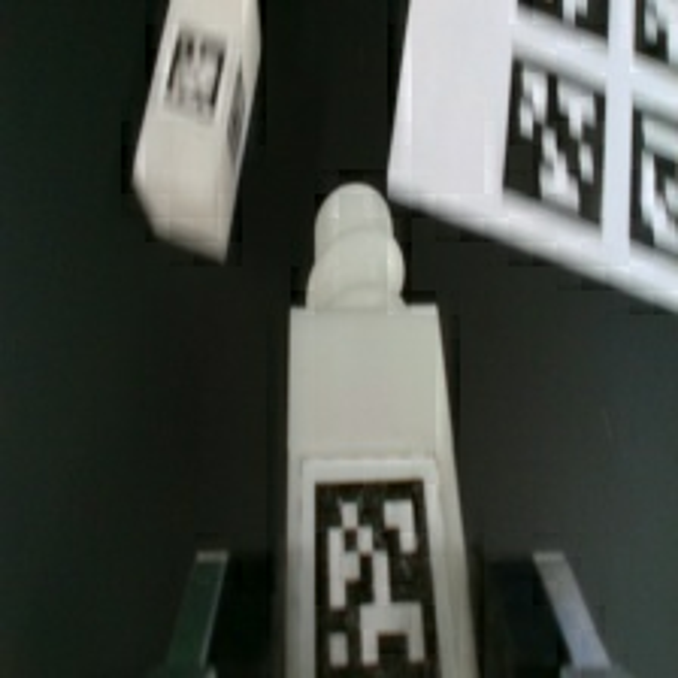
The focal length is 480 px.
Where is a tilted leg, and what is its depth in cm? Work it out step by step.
Location: (198, 122)
Opposite edges: (144, 115), (245, 132)
Apparent size = √((245 − 144)² + (132 − 115)²) = 102 px
True size ≈ 4.1 cm
Depth = focal length × true size ÷ apparent size = 480 × 4.1 ÷ 102 = 19.3 cm
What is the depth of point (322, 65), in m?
0.229
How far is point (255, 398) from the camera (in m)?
0.201
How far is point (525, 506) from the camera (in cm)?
20.3
